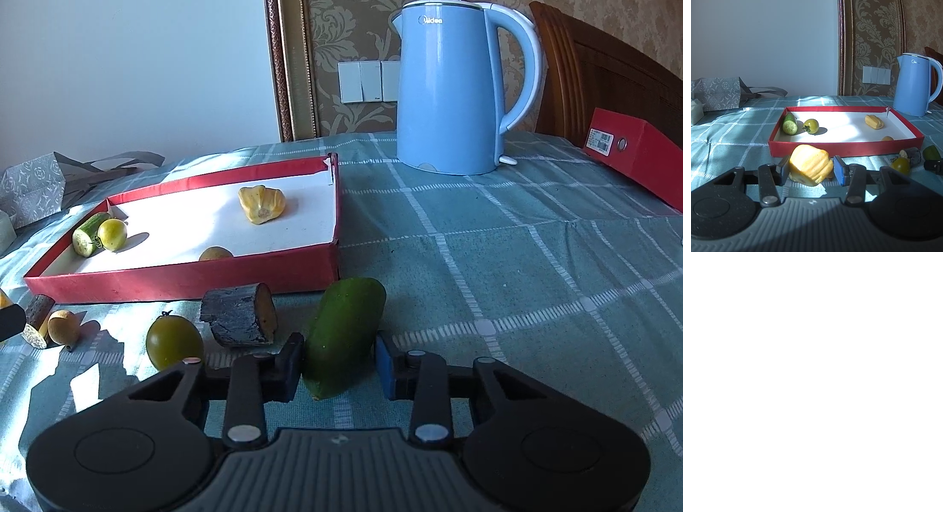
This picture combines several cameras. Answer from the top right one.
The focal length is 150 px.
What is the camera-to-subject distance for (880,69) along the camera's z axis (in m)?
0.679

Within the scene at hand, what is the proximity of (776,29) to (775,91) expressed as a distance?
35.6 cm

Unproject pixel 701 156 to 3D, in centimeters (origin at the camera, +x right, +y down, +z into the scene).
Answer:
(-24.1, 6.6, 22.6)

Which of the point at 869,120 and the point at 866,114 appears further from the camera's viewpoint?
the point at 866,114

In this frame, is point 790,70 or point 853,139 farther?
point 790,70

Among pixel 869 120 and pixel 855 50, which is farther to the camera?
pixel 855 50

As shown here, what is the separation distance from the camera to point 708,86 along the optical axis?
42.5 centimetres

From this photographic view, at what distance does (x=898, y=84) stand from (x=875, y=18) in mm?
410

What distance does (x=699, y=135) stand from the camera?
0.303 metres

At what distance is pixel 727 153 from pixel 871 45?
2.487 feet

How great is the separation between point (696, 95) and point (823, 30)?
654mm

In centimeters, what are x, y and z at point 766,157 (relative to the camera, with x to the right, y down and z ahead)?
(-9.3, 5.8, 25.0)

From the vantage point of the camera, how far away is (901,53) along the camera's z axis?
640mm

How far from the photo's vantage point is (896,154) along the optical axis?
0.258 meters

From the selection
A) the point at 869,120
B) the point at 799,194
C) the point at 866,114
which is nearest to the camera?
the point at 799,194

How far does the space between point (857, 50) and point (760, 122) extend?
573 millimetres

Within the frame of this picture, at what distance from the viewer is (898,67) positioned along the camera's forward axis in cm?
68.4

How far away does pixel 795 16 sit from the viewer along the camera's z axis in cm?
58.0

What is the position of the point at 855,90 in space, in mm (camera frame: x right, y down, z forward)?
(203, -183, 719)

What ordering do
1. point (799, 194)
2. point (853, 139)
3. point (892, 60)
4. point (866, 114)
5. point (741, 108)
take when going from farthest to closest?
1. point (892, 60)
2. point (741, 108)
3. point (866, 114)
4. point (853, 139)
5. point (799, 194)

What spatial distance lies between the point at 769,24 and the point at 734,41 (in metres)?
0.221

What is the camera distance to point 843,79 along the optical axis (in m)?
0.680

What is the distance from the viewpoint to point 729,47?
61.8 cm
